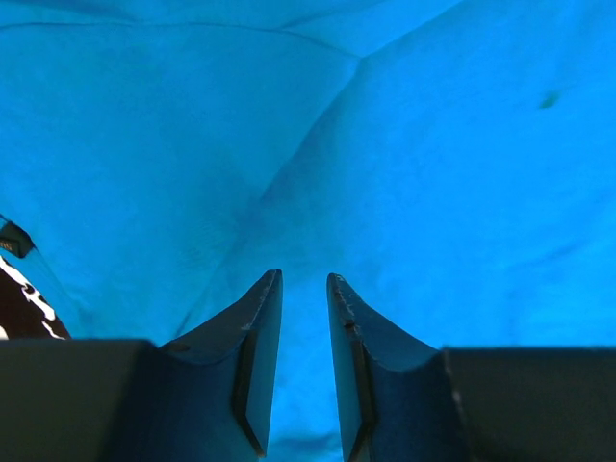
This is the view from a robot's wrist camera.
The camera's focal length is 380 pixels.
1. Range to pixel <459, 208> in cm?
15.7
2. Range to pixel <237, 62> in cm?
14.0
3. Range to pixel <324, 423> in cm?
21.6
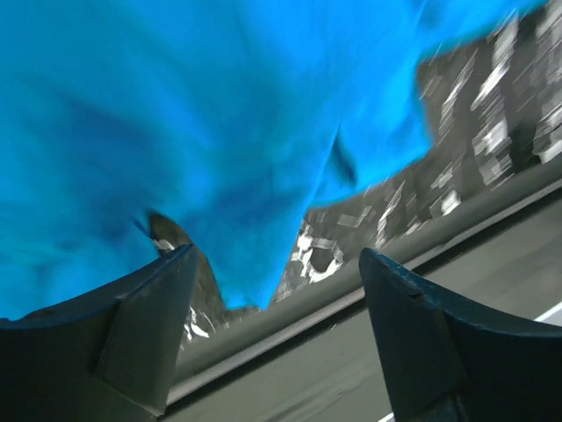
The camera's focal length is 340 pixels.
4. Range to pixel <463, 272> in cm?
27.0
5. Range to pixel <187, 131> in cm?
16.2
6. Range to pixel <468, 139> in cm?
22.9
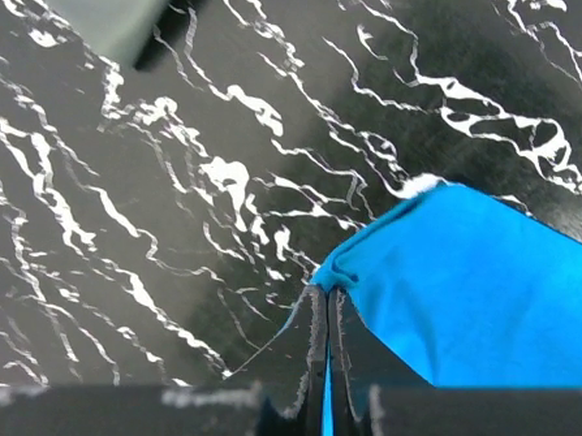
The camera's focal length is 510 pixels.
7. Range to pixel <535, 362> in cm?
28.2
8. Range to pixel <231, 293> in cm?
38.2
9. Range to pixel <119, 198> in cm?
42.6
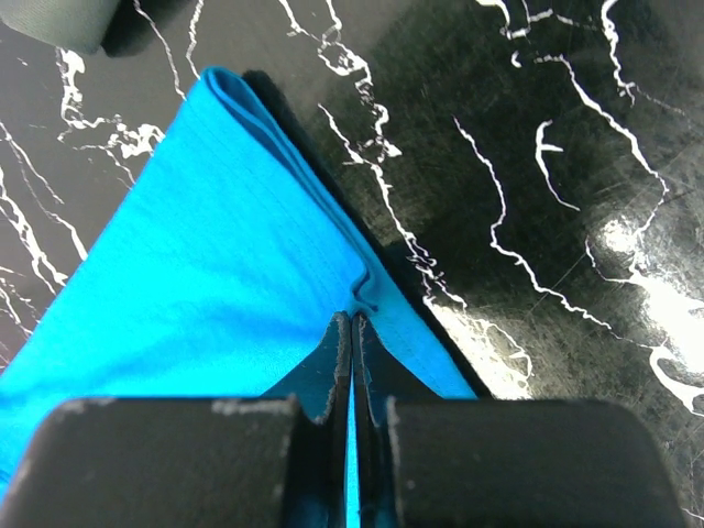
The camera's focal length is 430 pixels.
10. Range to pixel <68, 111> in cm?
21.1
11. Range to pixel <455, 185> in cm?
14.1
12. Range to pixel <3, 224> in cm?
27.3
